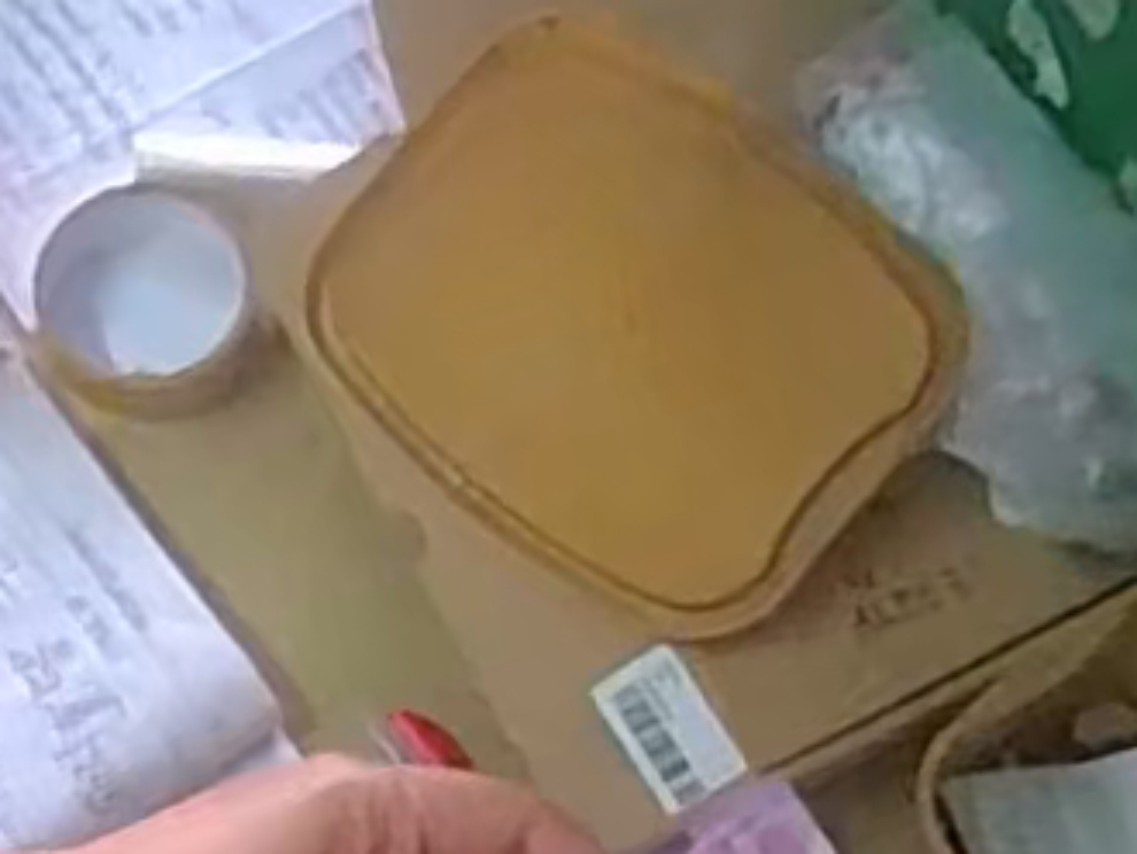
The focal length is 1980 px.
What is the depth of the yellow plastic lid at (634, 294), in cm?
66.2
